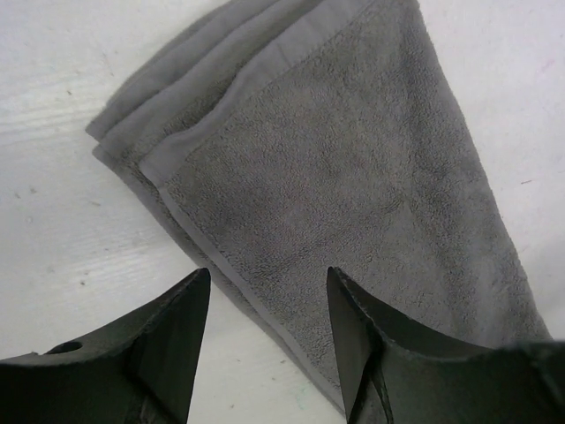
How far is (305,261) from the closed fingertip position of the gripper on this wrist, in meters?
0.087

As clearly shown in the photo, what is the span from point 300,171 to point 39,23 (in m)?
0.149

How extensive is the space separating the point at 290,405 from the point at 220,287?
0.395ft

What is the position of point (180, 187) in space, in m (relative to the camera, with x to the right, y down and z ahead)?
(-0.061, -0.015, 0.194)

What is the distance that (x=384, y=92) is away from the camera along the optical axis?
0.210 meters

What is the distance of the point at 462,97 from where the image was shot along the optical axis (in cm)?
22.7

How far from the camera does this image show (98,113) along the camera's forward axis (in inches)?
6.96

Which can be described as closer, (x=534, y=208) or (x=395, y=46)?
(x=395, y=46)

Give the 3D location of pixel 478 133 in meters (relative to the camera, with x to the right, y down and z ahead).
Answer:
(0.133, -0.057, 0.238)

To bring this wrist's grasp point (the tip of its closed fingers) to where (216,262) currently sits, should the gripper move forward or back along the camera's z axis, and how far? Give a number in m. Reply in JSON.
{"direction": "forward", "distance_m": 0.066}

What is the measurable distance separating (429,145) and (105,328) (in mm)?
208

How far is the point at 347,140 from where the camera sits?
0.704 ft

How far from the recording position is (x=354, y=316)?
95 mm

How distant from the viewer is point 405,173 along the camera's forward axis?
9.01 inches

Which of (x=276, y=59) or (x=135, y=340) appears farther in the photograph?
(x=276, y=59)

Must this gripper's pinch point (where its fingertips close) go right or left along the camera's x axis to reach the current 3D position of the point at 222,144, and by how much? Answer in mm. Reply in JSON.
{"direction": "left", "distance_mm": 29}

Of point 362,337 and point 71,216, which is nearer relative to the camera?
point 362,337

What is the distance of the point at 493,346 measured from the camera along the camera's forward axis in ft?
0.931

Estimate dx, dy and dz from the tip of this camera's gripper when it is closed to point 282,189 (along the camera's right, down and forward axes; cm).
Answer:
(0.4, -4.0, 6.6)

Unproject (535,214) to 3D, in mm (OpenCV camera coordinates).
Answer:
(199, -1, 274)

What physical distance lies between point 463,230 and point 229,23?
207mm

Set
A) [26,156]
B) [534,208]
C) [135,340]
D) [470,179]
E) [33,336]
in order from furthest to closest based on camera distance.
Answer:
1. [534,208]
2. [470,179]
3. [33,336]
4. [26,156]
5. [135,340]

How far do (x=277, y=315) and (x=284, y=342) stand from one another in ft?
0.080

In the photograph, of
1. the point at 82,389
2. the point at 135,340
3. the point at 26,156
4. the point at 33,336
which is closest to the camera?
the point at 82,389

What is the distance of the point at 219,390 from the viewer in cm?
24.6

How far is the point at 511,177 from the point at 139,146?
0.258 metres

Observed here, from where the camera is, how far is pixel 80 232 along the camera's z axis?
19.1cm
